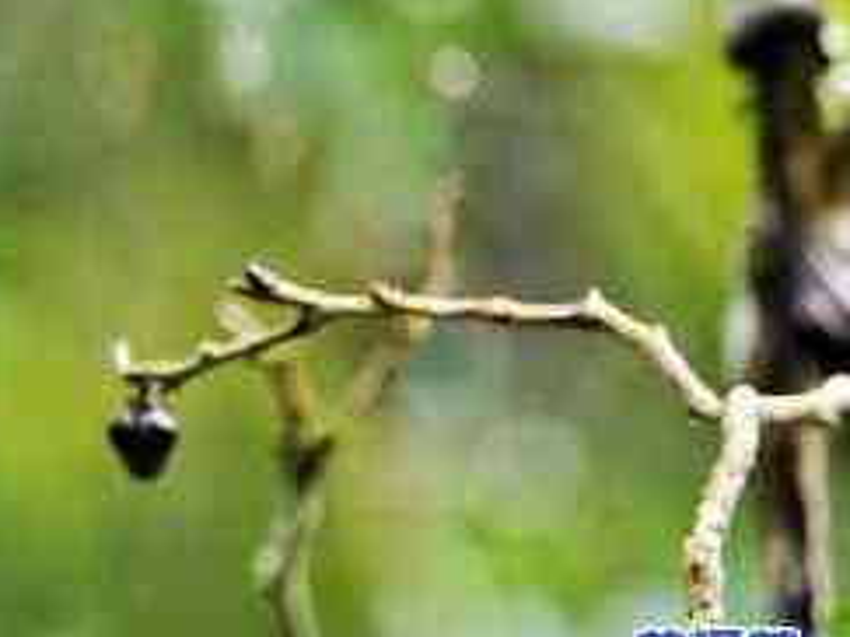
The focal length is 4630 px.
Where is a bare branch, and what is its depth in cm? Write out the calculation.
Pixel: (494, 316)
Edges: (236, 281), (718, 397)
Apparent size = √((718 − 236)² + (397 − 281)²) = 496 px
Physical size ≈ 5.7 cm
Depth = focal length × physical size / apparent size = 4630 × 5.7 / 496 = 53.2 cm
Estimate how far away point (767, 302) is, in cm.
64.9
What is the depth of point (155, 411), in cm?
59.0
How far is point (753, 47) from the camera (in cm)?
67.2
